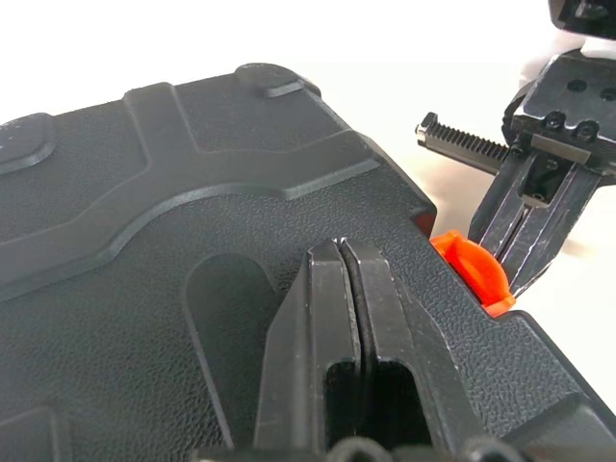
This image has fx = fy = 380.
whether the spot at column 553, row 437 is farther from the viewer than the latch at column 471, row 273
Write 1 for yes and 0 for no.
0
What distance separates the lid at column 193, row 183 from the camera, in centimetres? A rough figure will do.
Around 13 centimetres
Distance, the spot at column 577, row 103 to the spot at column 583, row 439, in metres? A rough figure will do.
Around 0.10 metres
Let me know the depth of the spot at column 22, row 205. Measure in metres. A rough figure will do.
Around 0.13 metres
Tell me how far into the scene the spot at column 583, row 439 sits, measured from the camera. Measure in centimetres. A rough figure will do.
Around 8 centimetres
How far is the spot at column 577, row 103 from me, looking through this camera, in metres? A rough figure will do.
Around 0.12 metres
